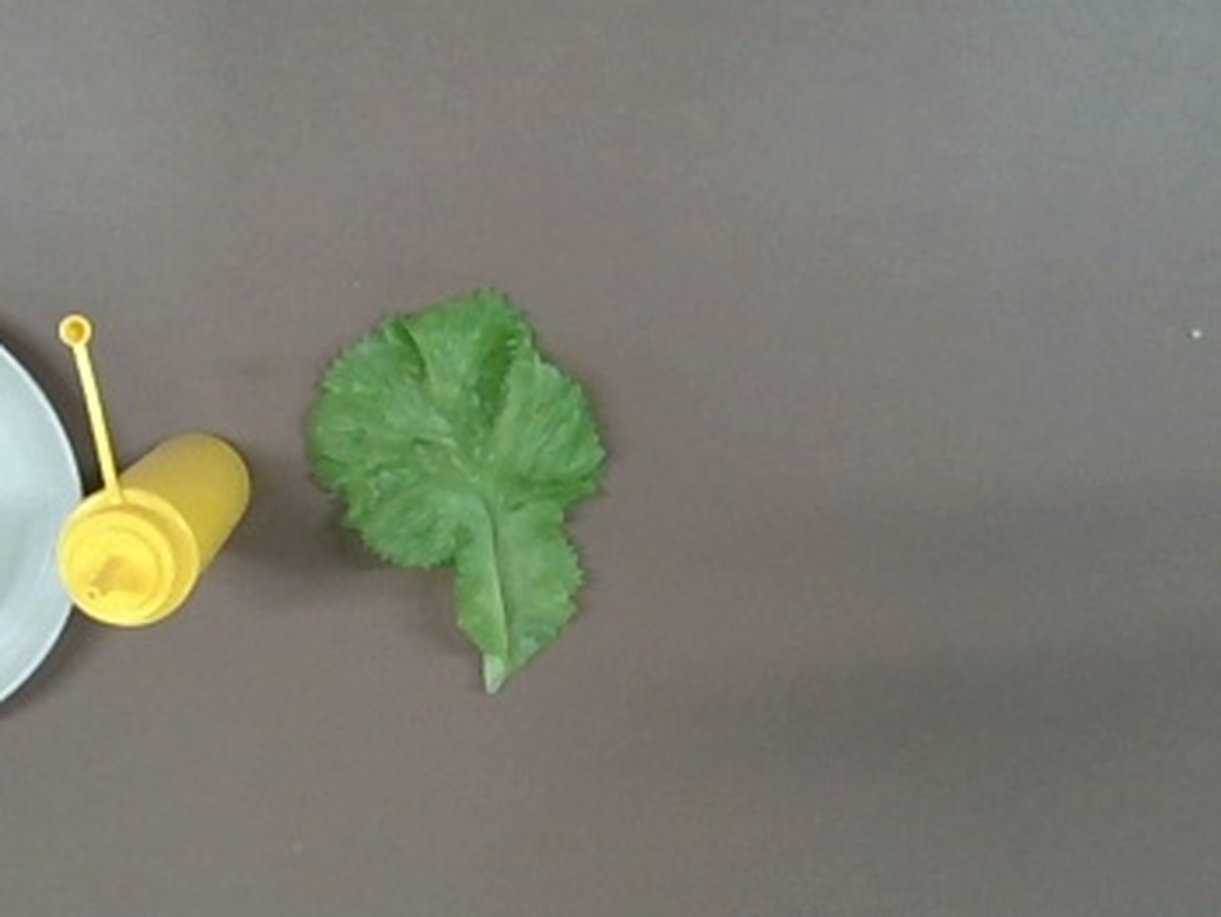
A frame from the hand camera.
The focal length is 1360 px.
Which direction of camera yaw, left or right, would bring the yellow squeeze bottle at (138, 544) closer to the middle of the image?
Left

If a person described the yellow squeeze bottle at (138, 544) as being to the left of the green lettuce leaf here, did they get it right?
Yes

